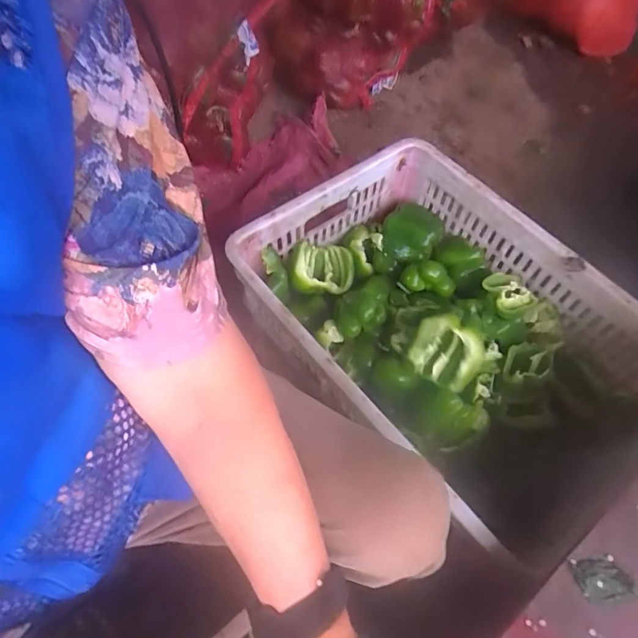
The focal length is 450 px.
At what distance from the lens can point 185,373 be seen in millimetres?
243

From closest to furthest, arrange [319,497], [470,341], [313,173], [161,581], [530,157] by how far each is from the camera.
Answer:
[319,497], [470,341], [161,581], [313,173], [530,157]

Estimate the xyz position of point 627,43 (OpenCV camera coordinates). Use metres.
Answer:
(0.785, -0.701, 1.150)

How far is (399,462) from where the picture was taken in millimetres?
322

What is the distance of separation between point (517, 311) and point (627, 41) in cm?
98.5

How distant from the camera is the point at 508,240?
641 millimetres

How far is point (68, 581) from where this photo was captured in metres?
0.276

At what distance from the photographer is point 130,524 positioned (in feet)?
0.958

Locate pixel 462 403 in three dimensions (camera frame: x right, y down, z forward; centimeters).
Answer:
(17.0, 10.0, 53.7)

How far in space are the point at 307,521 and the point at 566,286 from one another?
1.627 ft

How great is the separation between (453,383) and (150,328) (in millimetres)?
385

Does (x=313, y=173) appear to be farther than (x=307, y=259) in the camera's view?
Yes

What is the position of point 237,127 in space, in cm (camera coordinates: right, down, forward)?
(-18.4, -43.2, 101.8)

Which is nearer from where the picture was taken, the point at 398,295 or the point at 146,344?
the point at 146,344

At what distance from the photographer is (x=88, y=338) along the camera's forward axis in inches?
8.59

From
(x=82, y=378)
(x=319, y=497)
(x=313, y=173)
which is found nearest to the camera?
(x=82, y=378)

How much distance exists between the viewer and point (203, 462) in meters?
0.273

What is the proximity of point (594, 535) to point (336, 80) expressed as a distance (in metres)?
1.052

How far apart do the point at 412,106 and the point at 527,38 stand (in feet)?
1.445

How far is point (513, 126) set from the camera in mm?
1032

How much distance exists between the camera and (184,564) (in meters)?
0.663

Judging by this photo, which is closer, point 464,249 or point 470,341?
point 470,341

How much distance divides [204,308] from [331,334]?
0.388 m
